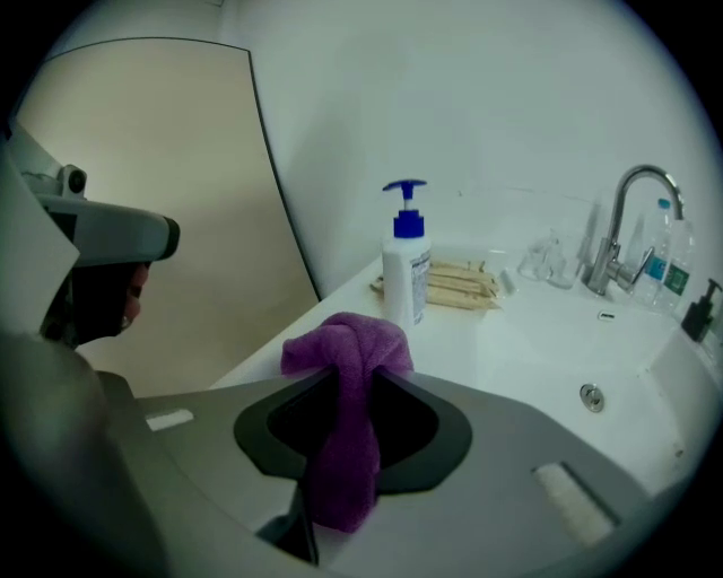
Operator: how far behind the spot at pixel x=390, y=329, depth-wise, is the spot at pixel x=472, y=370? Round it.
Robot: 4 cm
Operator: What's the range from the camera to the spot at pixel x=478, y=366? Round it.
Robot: 16 cm
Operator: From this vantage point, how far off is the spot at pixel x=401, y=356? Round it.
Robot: 10 cm
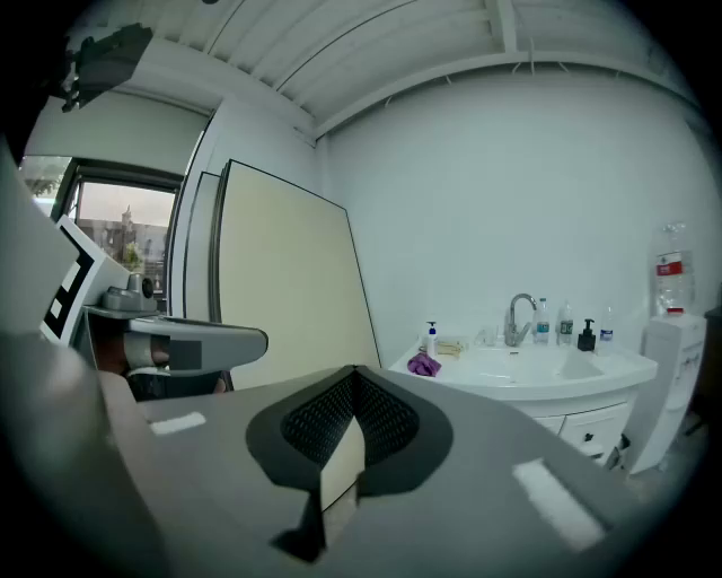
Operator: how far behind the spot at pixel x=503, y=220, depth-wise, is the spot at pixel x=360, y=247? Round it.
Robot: 50 cm
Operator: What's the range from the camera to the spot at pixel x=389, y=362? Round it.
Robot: 113 cm
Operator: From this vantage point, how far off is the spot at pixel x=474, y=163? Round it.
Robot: 79 cm
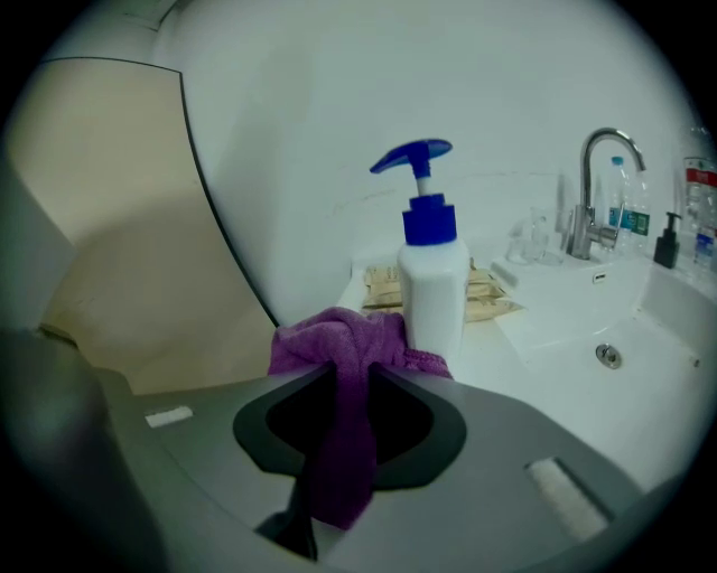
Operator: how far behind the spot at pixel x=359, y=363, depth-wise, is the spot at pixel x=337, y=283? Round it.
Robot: 31 cm
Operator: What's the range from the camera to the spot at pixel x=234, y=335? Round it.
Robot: 37 cm
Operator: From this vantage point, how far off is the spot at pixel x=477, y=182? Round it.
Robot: 25 cm
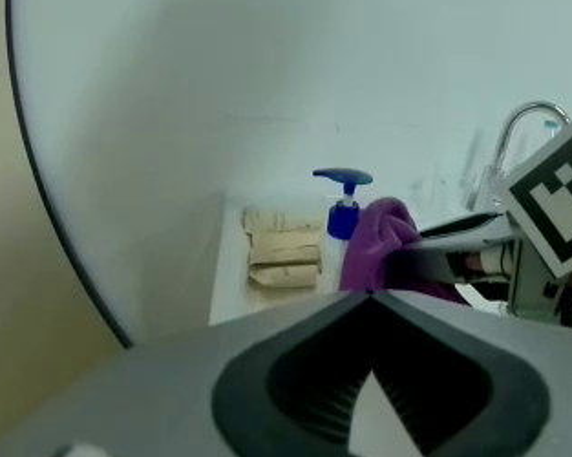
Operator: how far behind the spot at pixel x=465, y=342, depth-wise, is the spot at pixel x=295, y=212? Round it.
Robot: 39 cm
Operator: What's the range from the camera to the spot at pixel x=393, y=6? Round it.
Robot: 33 cm
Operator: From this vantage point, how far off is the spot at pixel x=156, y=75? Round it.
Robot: 37 cm
